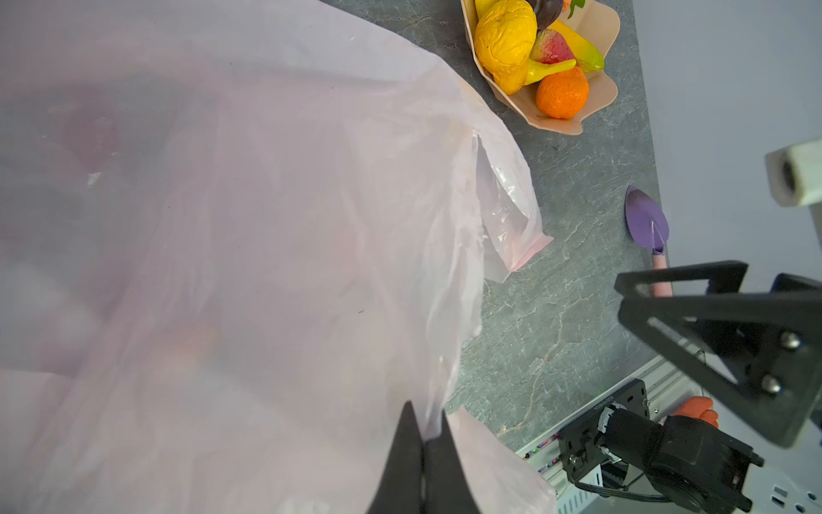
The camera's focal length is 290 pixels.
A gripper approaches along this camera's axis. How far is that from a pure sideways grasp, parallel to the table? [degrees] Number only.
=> 65
